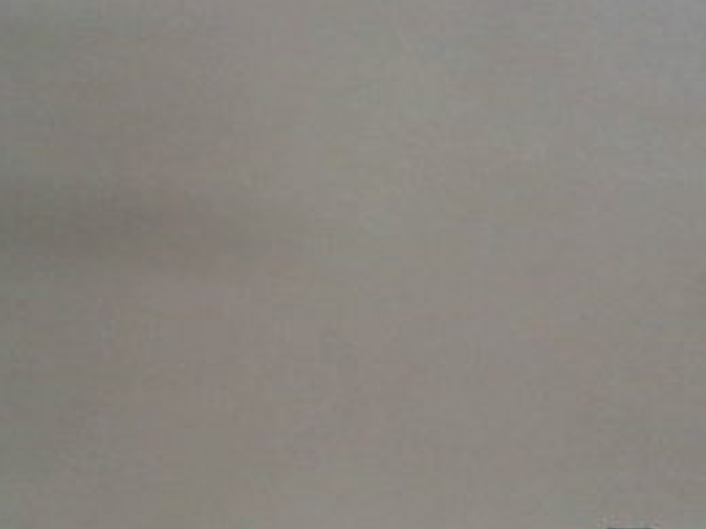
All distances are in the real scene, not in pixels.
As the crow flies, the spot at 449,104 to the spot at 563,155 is 6 cm.
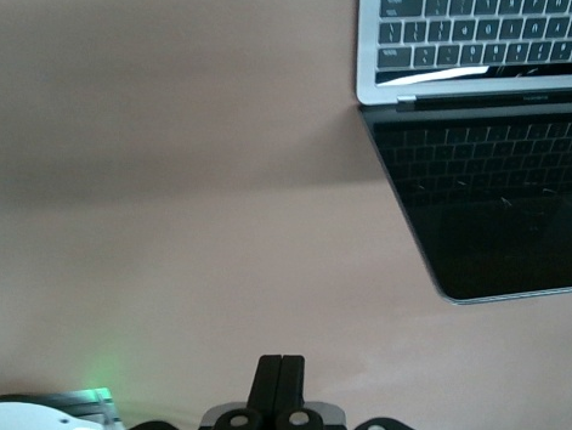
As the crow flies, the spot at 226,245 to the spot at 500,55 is 29 cm.
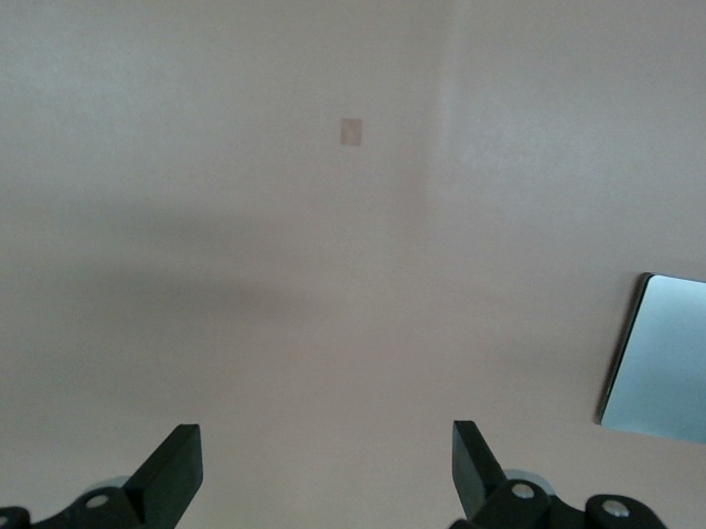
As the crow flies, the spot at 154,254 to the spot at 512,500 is 50 cm.
